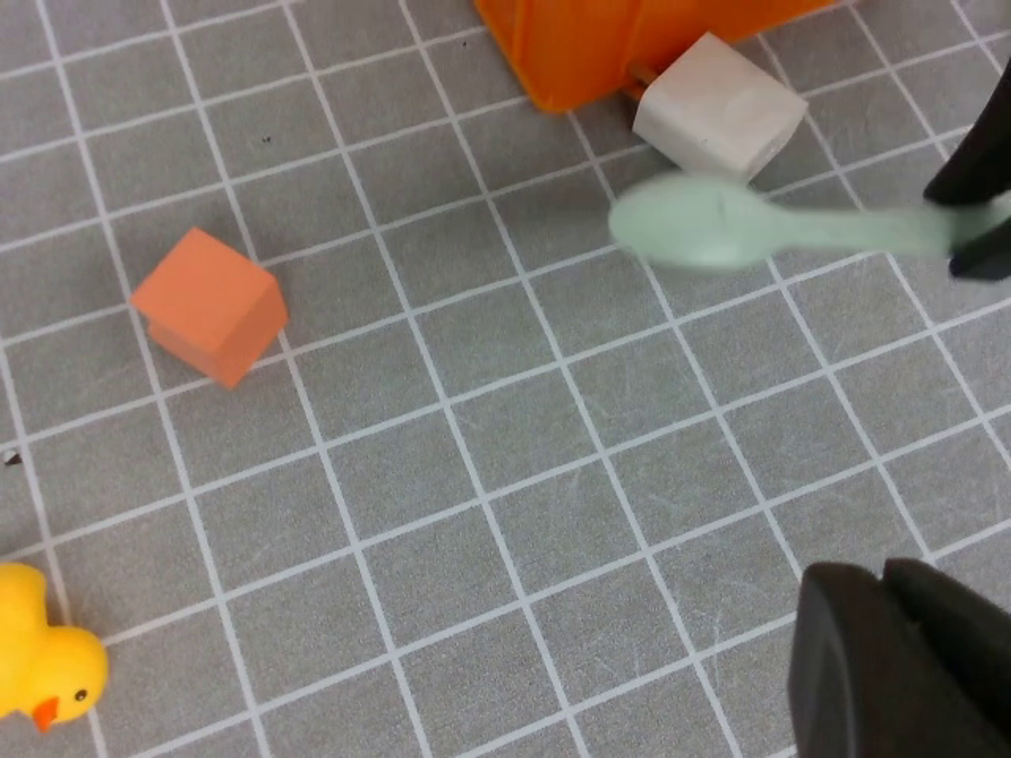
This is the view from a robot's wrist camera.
gripper opening for the white block ... 60 mm
the white block range from camera ... 410 mm
camera range to the yellow duck ... 293 mm
